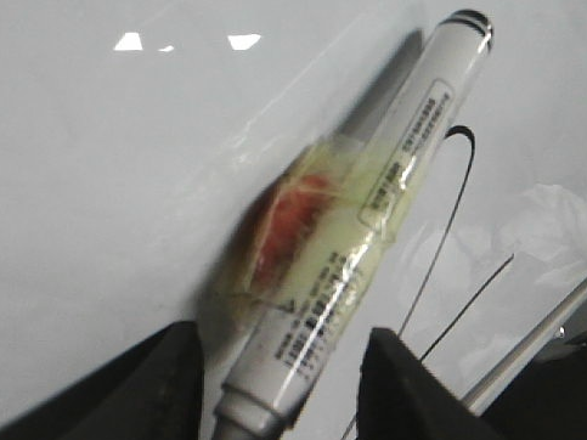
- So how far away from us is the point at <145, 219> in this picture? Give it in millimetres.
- Around 93 millimeters.
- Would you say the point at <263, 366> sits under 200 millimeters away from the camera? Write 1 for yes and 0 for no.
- 1
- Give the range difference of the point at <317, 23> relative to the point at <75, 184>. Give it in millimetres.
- It's 28 millimeters deeper.
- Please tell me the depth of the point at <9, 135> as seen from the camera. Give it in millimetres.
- 72 millimeters, roughly.
